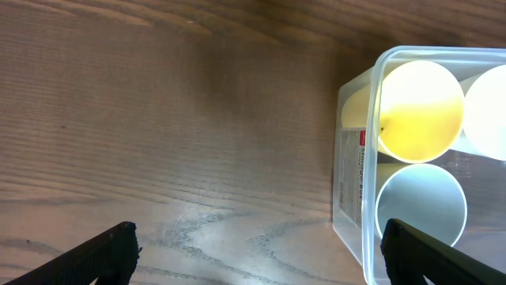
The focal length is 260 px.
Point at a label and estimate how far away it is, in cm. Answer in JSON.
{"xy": [352, 146], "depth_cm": 23.5}
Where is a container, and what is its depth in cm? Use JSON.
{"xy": [478, 171], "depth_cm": 29.7}
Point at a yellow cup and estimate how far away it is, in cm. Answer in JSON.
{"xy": [422, 94], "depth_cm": 22.3}
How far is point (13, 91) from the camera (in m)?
0.254
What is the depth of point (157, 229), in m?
0.272
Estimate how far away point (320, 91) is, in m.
0.279
